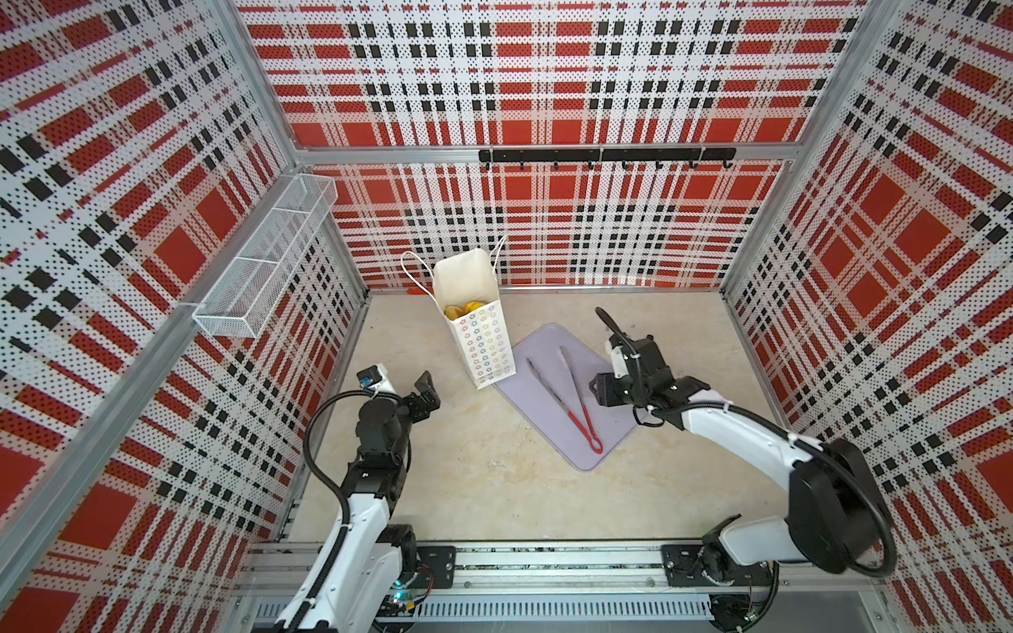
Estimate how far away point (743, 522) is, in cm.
62.3
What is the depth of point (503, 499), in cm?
83.6
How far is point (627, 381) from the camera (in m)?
0.75
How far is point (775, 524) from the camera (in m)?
0.52
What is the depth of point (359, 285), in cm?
121.9
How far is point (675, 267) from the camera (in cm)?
123.2
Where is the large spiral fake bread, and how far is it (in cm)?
(454, 312), 97.5 cm
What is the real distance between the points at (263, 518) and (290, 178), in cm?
74.6
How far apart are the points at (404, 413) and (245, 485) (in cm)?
36.6
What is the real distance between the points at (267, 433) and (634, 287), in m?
1.08
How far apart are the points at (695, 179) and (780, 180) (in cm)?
21.0
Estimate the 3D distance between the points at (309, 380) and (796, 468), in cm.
103.3
